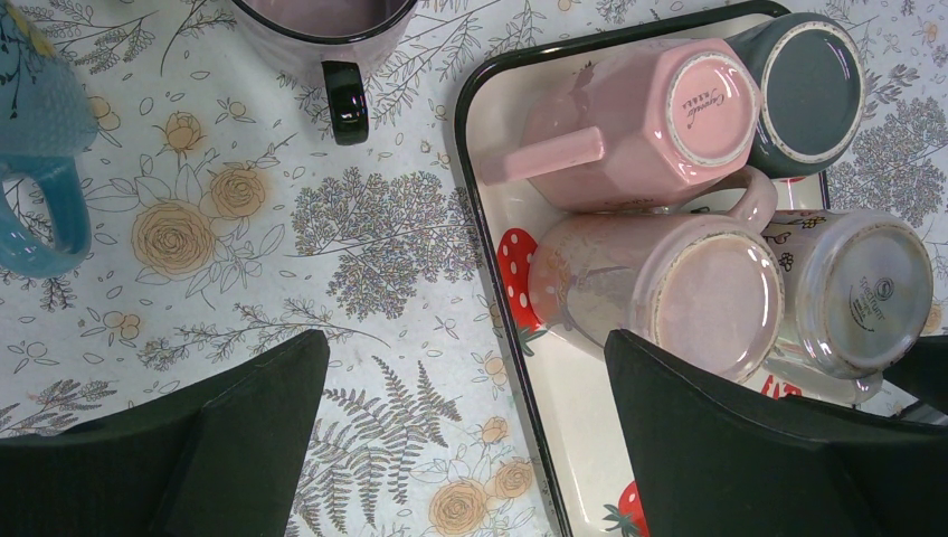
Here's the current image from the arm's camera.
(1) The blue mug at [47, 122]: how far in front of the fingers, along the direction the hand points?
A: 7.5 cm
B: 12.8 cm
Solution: A
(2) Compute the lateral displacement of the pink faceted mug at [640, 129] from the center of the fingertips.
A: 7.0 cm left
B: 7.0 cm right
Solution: B
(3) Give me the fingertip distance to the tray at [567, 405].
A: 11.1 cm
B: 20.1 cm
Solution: B
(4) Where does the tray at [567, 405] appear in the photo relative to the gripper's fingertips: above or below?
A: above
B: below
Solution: B
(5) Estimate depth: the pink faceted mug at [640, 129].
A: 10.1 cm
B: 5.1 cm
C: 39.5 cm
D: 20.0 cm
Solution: D
